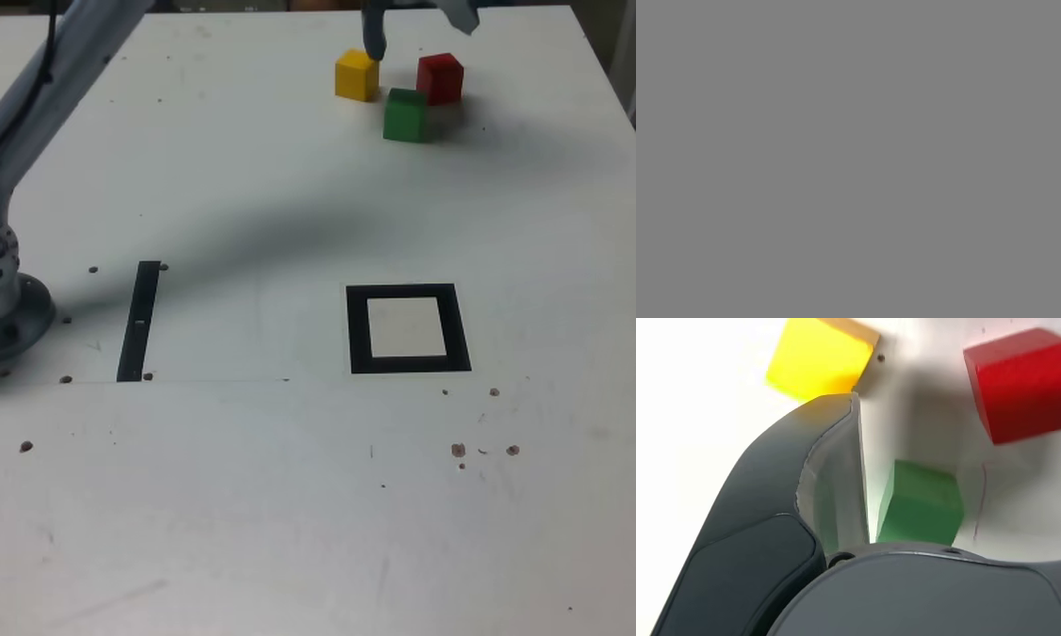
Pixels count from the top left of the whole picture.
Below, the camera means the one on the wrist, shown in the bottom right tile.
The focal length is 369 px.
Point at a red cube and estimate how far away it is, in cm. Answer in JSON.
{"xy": [1023, 385], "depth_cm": 16.1}
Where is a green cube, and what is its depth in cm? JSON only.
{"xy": [920, 504], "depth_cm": 19.4}
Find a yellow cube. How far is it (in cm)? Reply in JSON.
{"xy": [820, 353], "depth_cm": 16.7}
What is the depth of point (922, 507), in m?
0.195
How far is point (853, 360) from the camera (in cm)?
16.7
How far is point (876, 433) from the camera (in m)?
0.222
